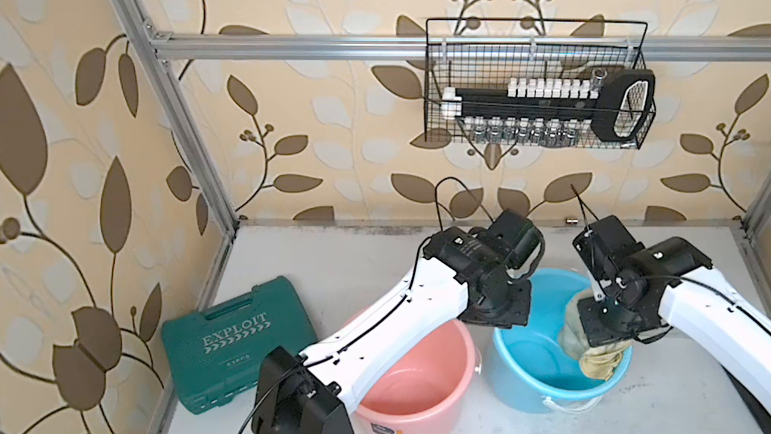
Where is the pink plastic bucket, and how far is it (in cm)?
(416, 407), 76.2 cm
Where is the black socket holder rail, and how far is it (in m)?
(620, 102), 0.850 m
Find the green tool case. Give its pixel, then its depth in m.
(214, 354), 0.961 m
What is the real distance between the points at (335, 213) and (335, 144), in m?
0.198
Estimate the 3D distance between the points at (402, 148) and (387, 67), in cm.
16.8
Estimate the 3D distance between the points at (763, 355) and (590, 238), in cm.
24.7
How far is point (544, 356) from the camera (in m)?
0.999
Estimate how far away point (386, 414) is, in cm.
75.4
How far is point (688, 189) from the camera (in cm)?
118.5
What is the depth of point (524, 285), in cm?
76.0
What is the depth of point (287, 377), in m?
0.492
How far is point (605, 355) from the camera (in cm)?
81.6
